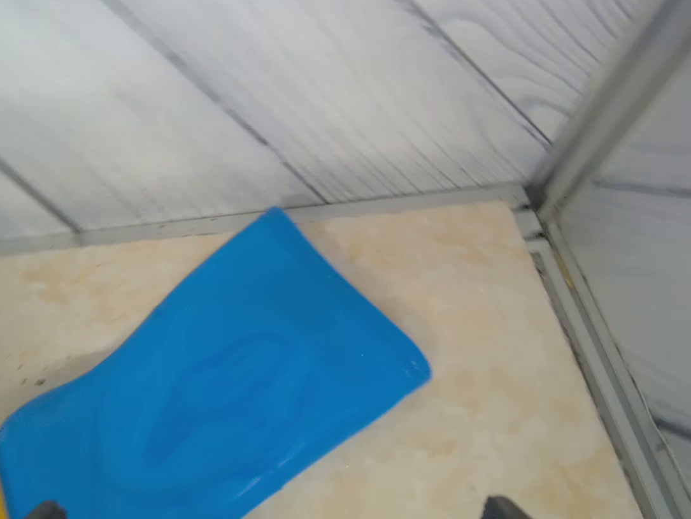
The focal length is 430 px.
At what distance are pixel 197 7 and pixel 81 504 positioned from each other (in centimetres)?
27.0

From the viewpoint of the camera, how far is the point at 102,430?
0.775 ft

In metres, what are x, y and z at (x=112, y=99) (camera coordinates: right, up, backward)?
(-0.158, 0.101, -0.267)

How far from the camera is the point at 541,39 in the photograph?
304 mm

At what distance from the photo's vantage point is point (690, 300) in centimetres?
32.6

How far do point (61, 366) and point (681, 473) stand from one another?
0.427 metres

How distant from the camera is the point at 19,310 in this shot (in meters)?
0.302

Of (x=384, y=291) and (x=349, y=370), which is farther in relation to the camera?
(x=384, y=291)

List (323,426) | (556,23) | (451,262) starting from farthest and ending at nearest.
(451,262) → (556,23) → (323,426)

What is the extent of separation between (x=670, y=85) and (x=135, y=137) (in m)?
0.353

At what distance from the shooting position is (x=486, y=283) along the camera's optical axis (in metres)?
0.360

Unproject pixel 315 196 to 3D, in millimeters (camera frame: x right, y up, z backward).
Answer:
(-28, 50, -372)

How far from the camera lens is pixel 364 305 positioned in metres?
0.310

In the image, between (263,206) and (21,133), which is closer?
(21,133)

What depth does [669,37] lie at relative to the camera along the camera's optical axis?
292 millimetres

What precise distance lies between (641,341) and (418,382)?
180 mm

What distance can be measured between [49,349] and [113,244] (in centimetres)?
9.2

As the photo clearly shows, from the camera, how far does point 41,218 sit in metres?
0.326

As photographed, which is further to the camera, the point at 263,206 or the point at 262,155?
the point at 263,206

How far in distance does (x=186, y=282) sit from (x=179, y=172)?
8.5 centimetres

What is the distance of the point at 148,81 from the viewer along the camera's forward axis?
26.5cm

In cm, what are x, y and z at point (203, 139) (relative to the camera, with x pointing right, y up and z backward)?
(-10.7, 8.3, -30.7)

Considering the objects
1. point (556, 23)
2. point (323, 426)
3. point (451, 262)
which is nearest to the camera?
point (323, 426)
